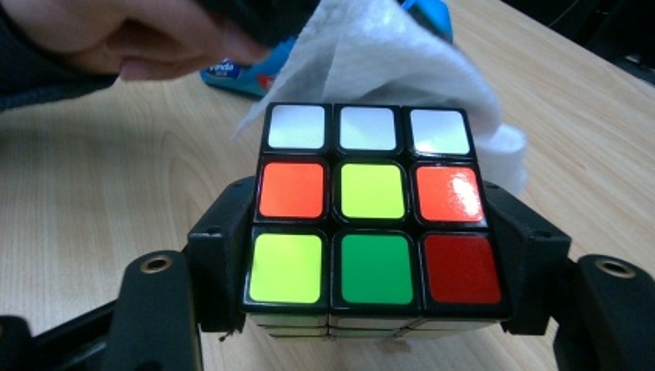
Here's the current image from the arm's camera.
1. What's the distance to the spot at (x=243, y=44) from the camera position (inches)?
approximately 3.9 in
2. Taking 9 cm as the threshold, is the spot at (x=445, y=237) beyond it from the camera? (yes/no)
no
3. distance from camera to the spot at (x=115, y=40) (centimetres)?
approximately 12.6 cm
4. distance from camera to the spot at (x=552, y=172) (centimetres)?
approximately 25.8 cm
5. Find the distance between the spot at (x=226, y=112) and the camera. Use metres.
approximately 0.267 m
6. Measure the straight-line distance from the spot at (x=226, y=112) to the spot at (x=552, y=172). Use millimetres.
approximately 259 mm
